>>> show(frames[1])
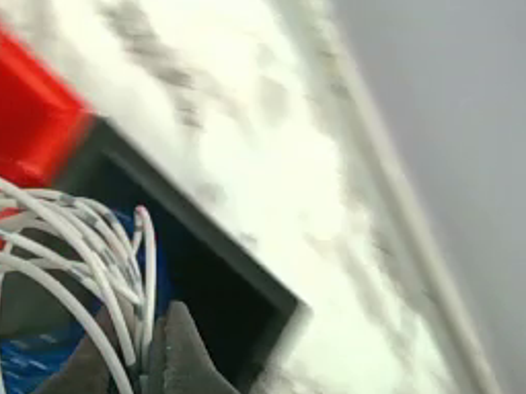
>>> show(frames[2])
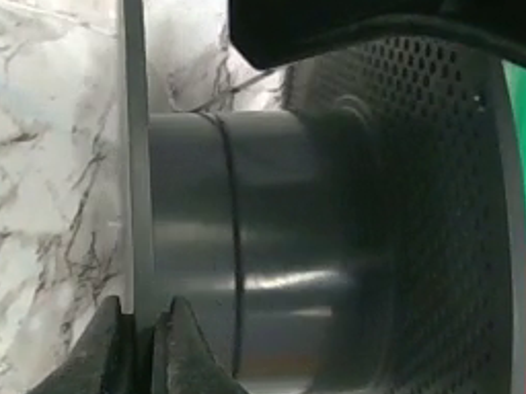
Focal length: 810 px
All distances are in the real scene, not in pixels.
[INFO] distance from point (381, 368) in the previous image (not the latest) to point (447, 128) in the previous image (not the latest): 14.2 centimeters
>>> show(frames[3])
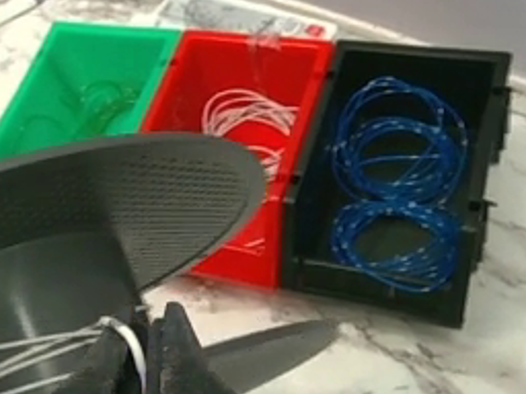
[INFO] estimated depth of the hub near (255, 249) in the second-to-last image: 19.1 centimeters
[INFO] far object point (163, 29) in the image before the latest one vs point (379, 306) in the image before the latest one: point (163, 29) in the image before the latest one
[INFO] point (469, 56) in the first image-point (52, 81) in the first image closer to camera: point (52, 81) in the first image
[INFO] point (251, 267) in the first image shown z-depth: 30.6 centimeters
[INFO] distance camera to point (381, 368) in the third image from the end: 47.2 centimeters
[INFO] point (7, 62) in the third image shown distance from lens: 77.2 centimeters
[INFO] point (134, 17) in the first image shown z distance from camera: 36.1 centimeters
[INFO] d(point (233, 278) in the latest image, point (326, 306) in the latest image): 6.7 centimeters
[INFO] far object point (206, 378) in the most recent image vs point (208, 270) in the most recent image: point (208, 270) in the most recent image
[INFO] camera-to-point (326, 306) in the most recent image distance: 56.2 centimeters
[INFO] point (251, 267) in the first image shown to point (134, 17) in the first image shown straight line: 13.2 centimeters
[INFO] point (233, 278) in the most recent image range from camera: 55.4 centimeters
